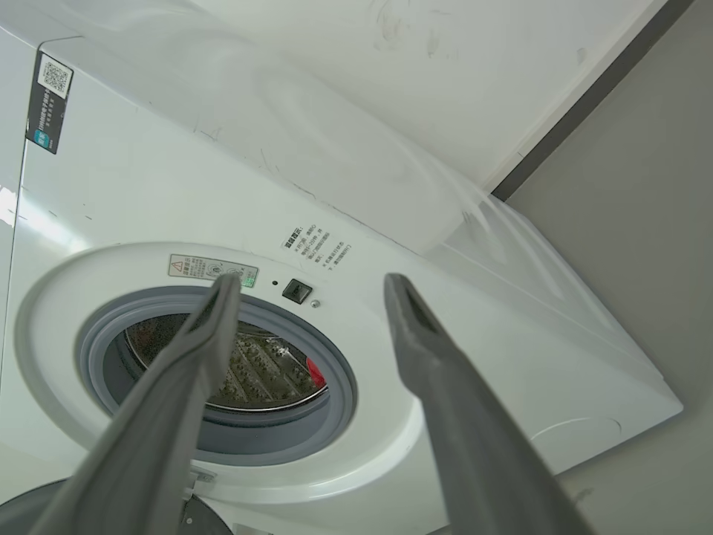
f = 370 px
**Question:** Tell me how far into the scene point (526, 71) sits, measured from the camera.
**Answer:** Estimated at 77.2 cm.

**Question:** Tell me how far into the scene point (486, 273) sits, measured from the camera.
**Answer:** Estimated at 37.8 cm.

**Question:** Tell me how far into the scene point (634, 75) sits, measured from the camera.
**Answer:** Estimated at 76.1 cm.

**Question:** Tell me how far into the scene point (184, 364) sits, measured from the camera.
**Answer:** Estimated at 7.4 cm.

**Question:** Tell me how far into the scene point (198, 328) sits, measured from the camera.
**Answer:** Estimated at 8.3 cm.

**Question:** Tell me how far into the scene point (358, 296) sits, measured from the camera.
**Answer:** Estimated at 32.2 cm.

